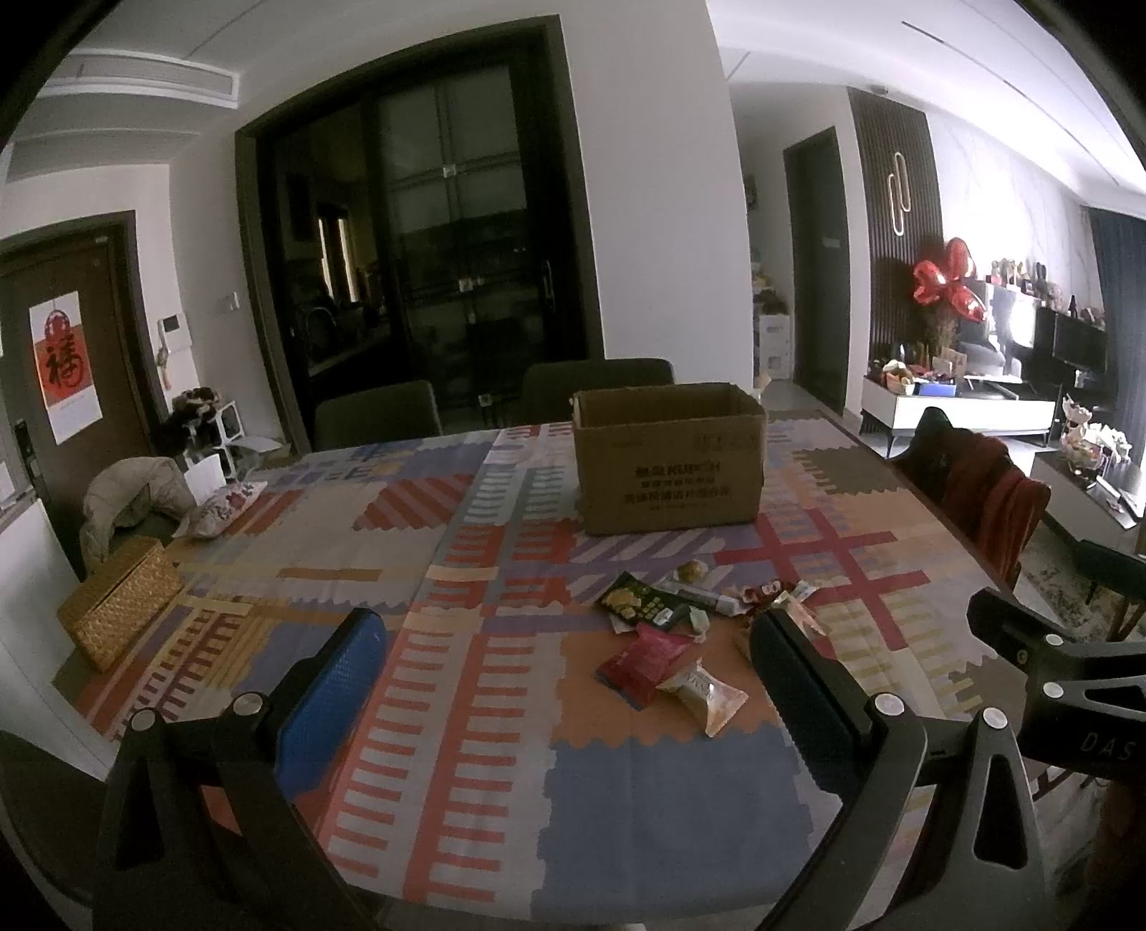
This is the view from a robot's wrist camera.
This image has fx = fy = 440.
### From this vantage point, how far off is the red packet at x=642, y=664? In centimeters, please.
35.0 centimetres

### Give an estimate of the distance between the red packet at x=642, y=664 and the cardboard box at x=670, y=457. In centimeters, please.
24.5 centimetres

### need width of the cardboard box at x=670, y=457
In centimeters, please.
22.6 centimetres

